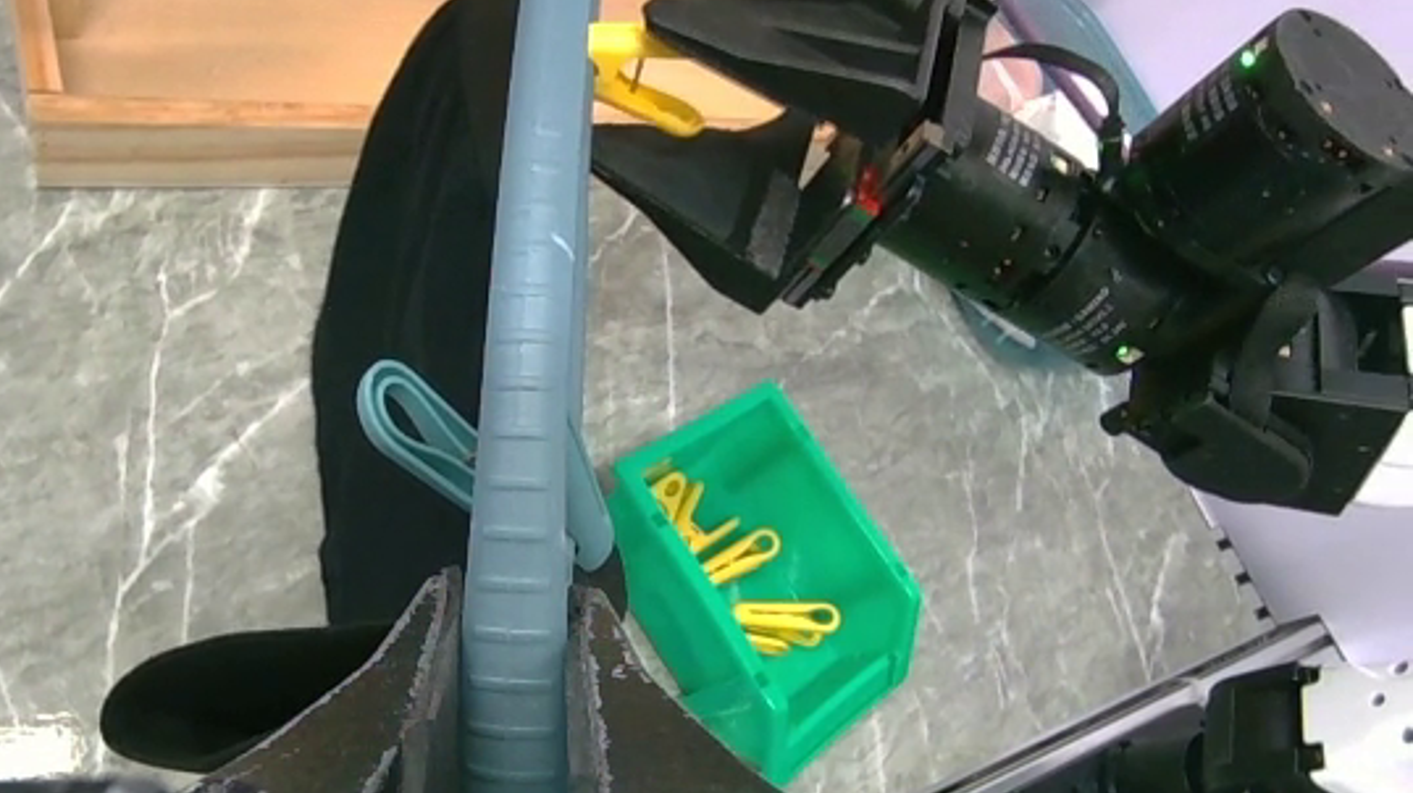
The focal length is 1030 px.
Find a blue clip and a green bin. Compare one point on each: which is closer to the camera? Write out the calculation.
Blue clip: pixel (434, 452), depth ~ 18.1 cm
Green bin: pixel (778, 712), depth ~ 48.3 cm
Compare the depths: 18.1 < 48.3
Closer to the camera: blue clip
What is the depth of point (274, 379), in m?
0.533
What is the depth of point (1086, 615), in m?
0.700
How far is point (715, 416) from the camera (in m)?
0.536
